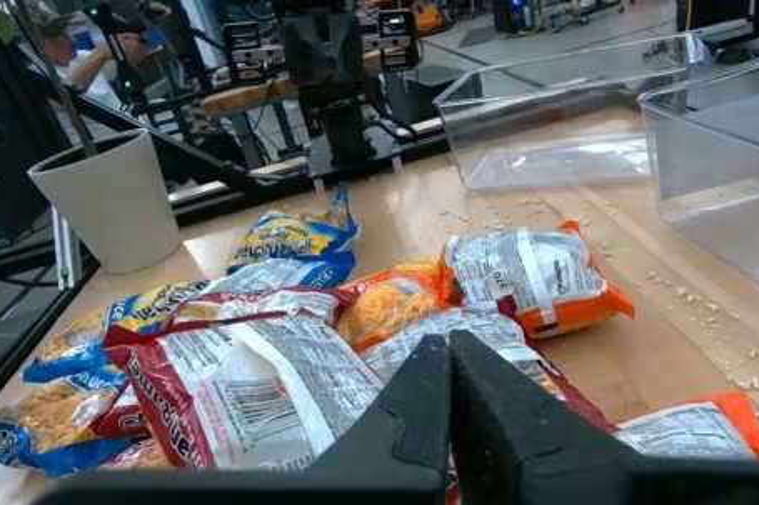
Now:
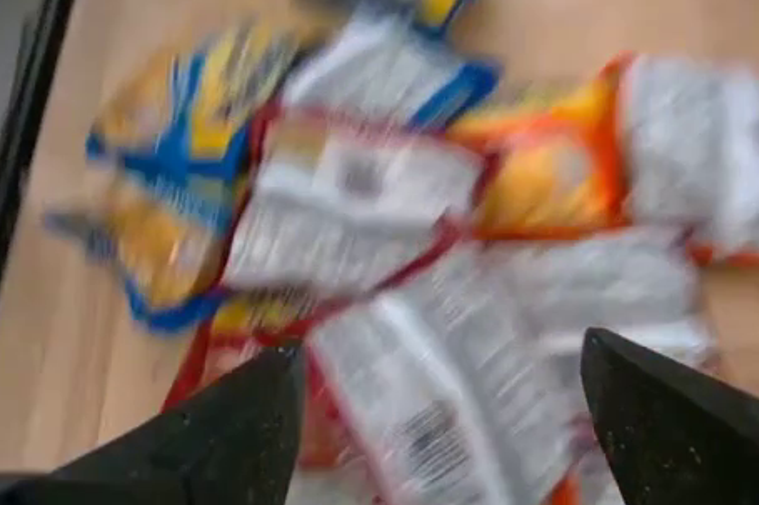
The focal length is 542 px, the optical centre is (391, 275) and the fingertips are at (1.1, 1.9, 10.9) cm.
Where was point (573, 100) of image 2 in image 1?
[408, 262]
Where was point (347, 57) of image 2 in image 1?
[242, 271]
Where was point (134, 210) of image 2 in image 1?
[50, 395]
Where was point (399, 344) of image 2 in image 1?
[235, 337]
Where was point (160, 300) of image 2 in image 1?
[52, 445]
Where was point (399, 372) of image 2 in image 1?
[230, 351]
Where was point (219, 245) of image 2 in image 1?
[116, 394]
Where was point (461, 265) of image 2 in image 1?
[308, 320]
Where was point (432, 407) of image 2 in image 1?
[262, 381]
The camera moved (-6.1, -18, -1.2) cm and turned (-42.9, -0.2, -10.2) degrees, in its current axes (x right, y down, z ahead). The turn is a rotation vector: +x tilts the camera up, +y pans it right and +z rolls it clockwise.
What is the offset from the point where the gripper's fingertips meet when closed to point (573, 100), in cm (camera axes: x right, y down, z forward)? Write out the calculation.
In image 1: (408, 262)
Lens distortion: small
Corrected for the turn = (408, 262) rotated by (42.9, 0.2, 10.2) degrees = (467, -244)
Shift in y = -244 - 100 = -344 px
Pixels from centre = -244 - 275 = -519 px
Depth = (focal length * move down - pixels from centre * move ahead) / shift = (542 * (-18) - (-519) * (-1.2)) / (-344) = (-9756 - 622.8) / (-344) = -10378.8 / (-344) = 30.2 cm
Right of the camera = (x - centre x) * depth / focal length = (573 - 391) * 30.2 / 542 = 10.1 cm
Down from the camera = (y - centre y) * depth / focal length = (100 - 275) * 30.2 / 542 = -9.8 cm
Offset = (right, down, depth) - fingertips = (10.1, -9.8, 30.2) - (1.1, 1.9, 10.9) = (9.0, -11.7, 19.3) cm
Between the fingers? no
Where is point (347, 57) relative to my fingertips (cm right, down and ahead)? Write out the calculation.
In image 1: (242, 271)
Lens distortion: small
Corrected for the turn = (242, 271) rotated by (42.9, 0.2, 10.2) degrees = (236, -278)
Shift in y = -278 - 57 = -335 px
Pixels from centre = -278 - 275 = -553 px
Depth = (focal length * move down - pixels from centre * move ahead) / shift = (542 * (-18) - (-553) * (-1.2)) / (-335) = (-9756 - 663.6) / (-335) = -10419.6 / (-335) = 31.1 cm
Right of the camera = (x - centre x) * depth / focal length = (347 - 391) * 31.1 / 542 = -2.5 cm
Down from the camera = (y - centre y) * depth / focal length = (57 - 275) * 31.1 / 542 = -12.5 cm
Offset = (right, down, depth) - fingertips = (-2.5, -12.5, 31.1) - (1.1, 1.9, 10.9) = (-3.6, -14.4, 20.2) cm
Between the fingers? no
